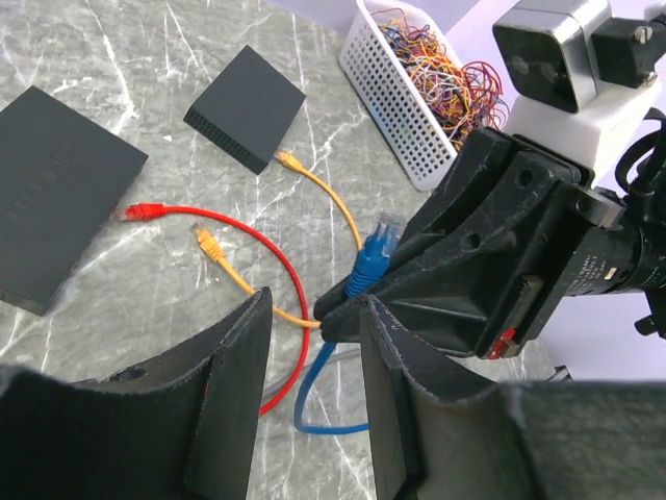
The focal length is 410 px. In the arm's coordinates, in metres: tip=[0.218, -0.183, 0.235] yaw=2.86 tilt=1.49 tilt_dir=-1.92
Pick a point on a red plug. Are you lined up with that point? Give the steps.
Red plug: pixel (142, 210)
Where the gripper would land if it went straight down: (135, 409)
Gap right in the picture ≈ -0.041 m
Gap up in the picture ≈ 0.158 m
Picture right, in the arm's axes = (cos(yaw), sin(yaw)) = (cos(2.86), sin(2.86)) = (-0.961, 0.278)
Picture up, in the arm's axes = (-sin(yaw), cos(yaw)) = (-0.278, -0.961)
Move = gap right × picture right + gap up × picture up = -0.041 × (-0.961, 0.278) + 0.158 × (-0.278, -0.961) = (-0.005, -0.163) m
Target = tip + move = (0.218, -0.183) + (-0.005, -0.163) = (0.213, -0.346) m
Distance to move = √((-0.005)² + (-0.163)²) = 0.163 m
Lined up (within 0.02 m)? 0.163 ≥ 0.02, so no
